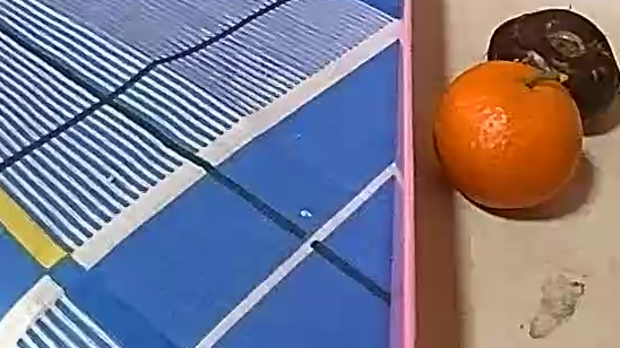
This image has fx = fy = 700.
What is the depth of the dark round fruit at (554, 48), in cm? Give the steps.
Physical span ≈ 4.1 cm
Edges: (510, 20), (618, 90)
Span in the image = √((618 − 510)² + (90 − 20)²) = 129 px
Depth = focal length × physical span / span in the image = 700 × 4.1 / 129 = 22.2 cm
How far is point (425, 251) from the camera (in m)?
0.175
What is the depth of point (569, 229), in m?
0.191
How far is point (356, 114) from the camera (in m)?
0.207
